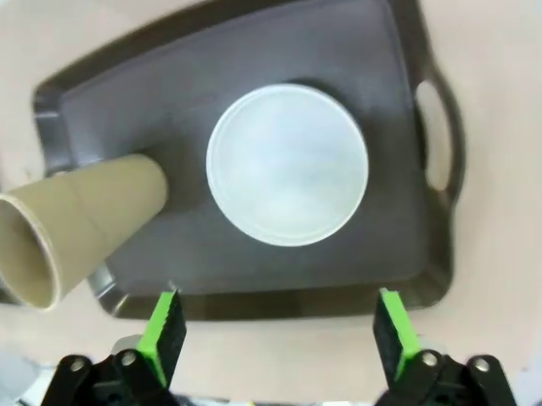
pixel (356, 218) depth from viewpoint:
29.5 centimeters.
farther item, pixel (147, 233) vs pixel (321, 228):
Pixel (147, 233).
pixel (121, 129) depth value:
32.3 centimeters.
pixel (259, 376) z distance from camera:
39.5 centimeters.
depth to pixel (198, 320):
34.6 centimeters.
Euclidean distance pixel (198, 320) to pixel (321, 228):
17.6 centimeters.
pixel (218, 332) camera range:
38.6 centimeters.
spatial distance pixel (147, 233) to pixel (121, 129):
11.1 centimeters.
